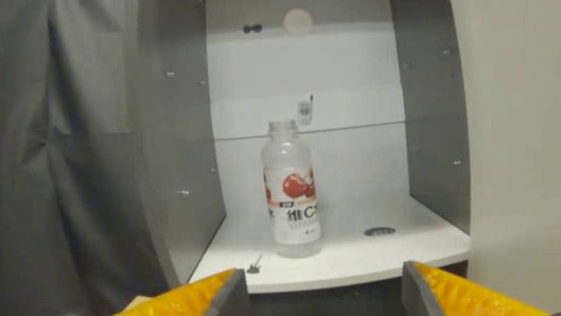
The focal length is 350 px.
depth of the pale inner shelf at <344, 258> (inches): 19.2
depth to point <74, 124> (inches): 45.3
real distance the pale inner shelf at <344, 258> to point <399, 227> (inches): 5.2
